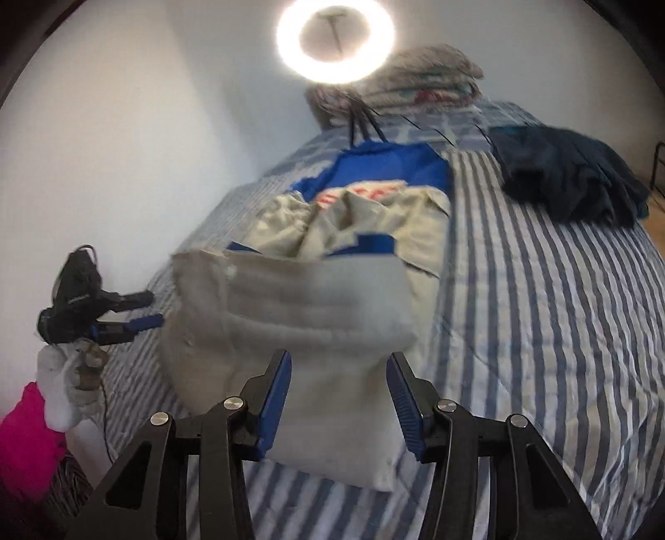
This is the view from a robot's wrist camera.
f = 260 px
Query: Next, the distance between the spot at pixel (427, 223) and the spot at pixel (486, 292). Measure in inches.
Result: 4.4 in.
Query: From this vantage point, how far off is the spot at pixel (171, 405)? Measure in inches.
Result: 9.6 in.
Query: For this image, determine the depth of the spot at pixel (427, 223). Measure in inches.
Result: 11.3 in.
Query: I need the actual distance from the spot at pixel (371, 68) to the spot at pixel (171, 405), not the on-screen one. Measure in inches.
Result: 29.8 in.
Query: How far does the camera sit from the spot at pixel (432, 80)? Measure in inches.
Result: 28.7 in.
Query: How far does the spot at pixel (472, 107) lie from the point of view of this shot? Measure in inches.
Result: 30.6 in.
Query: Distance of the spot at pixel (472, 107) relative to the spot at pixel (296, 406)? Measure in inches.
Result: 48.1 in.
